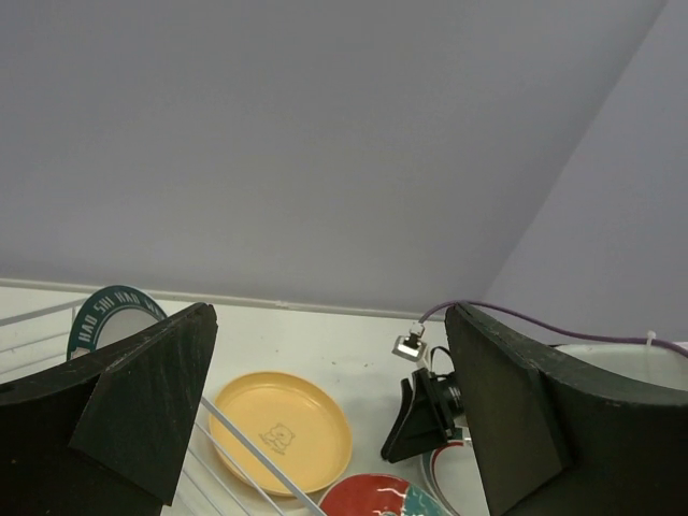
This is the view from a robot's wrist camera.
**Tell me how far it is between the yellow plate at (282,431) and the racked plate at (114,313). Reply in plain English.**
Straight-line distance, the yellow plate at (282,431) to the racked plate at (114,313): 27.1 cm.

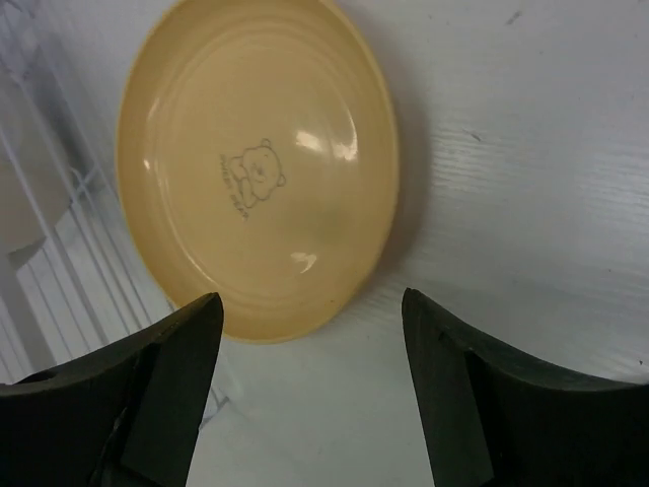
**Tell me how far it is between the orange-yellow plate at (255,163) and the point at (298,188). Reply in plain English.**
Straight-line distance, the orange-yellow plate at (255,163) to the point at (298,188): 3.4 cm.

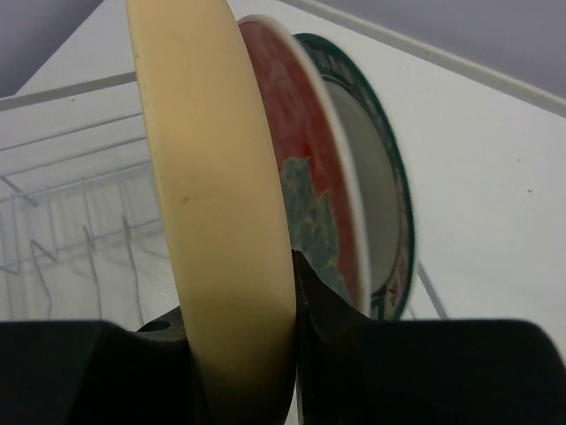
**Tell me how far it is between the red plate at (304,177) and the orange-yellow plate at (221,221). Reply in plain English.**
Straight-line distance, the red plate at (304,177) to the orange-yellow plate at (221,221): 11.9 cm.

